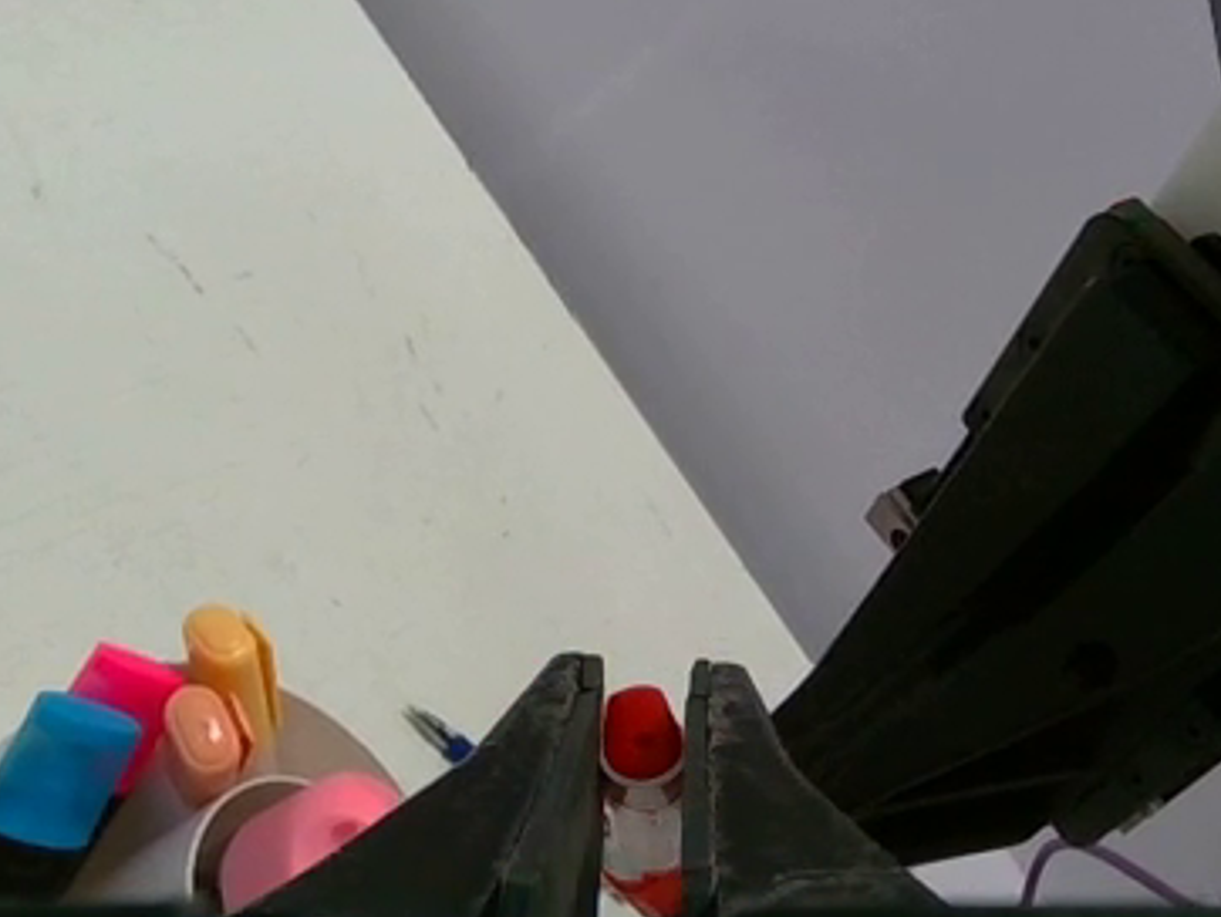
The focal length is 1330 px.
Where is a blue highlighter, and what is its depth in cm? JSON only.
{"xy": [59, 773], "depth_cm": 30.8}
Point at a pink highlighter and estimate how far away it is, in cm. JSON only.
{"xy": [311, 824], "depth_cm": 29.9}
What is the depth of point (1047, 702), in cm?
20.0
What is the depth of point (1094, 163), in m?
0.75
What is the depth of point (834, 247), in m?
0.82
